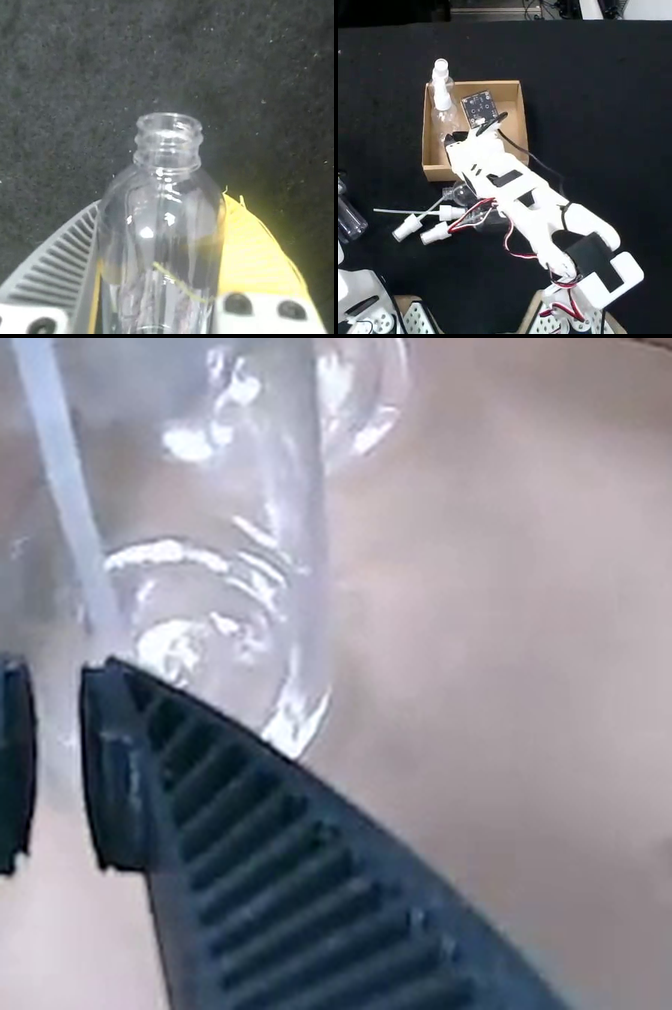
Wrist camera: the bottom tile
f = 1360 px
Q: Find the real distance, not the image one, between the point at (333, 572) and the point at (375, 972). I need it in cm. Just the number.
A: 9.6
Q: Camera-to-point at (375, 972) range in cm? Just the number.
A: 9.4
Q: Would you say the point at (333, 572) or the point at (278, 905) is farther from the camera?
A: point at (333, 572)
Q: depth of the point at (634, 435)
I need it in cm. Just the number.
A: 18.9
Q: How far apart are the point at (634, 435) and the point at (278, 905) in real space, point to point in cm? Just the number.
A: 11.1
Q: Taking 30 cm as the threshold, is the point at (375, 595) beyond it from the camera? (yes/no)
A: No.
Q: Tell me how far into the scene the point at (670, 809) sits, measured from the camera. I need it in cm. Just the number.
A: 17.2
